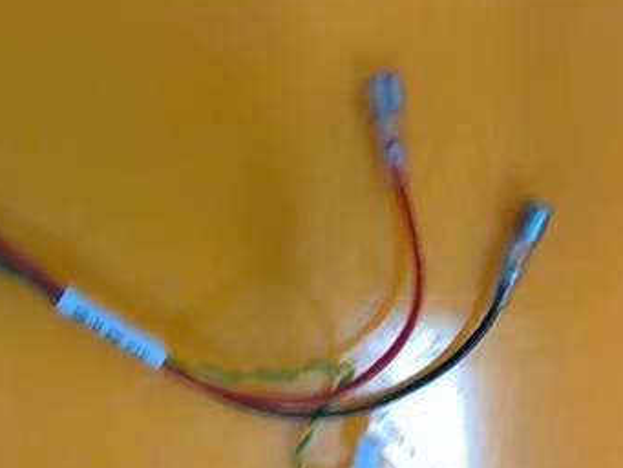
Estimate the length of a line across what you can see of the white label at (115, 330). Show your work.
Physical size ≈ 2.5 cm
Edges: (60, 297), (165, 360)
Apparent size = √((165 − 60)² + (360 − 297)²) = 122 px
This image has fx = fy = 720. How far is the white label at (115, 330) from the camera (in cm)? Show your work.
Distance from the camera = focal length × physical size ÷ apparent size = 720 × 2.5 ÷ 122 = 14.8 cm
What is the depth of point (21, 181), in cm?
13.9
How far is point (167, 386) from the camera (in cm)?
15.0
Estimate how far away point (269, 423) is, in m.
0.153
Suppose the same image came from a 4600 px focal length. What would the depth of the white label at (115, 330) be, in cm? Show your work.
Distance from the camera = focal length × physical size ÷ apparent size = 4600 × 2.5 ÷ 122 = 94.3 cm
